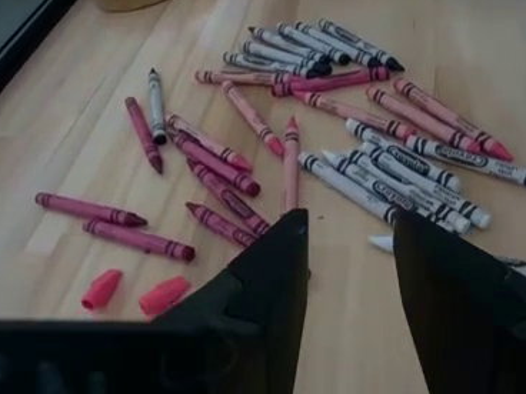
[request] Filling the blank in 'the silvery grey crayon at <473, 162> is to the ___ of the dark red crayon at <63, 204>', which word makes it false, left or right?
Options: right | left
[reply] left
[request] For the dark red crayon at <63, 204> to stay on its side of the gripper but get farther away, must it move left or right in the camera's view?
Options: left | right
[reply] left
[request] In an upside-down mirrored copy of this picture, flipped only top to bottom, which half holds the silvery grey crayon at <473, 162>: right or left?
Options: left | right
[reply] right
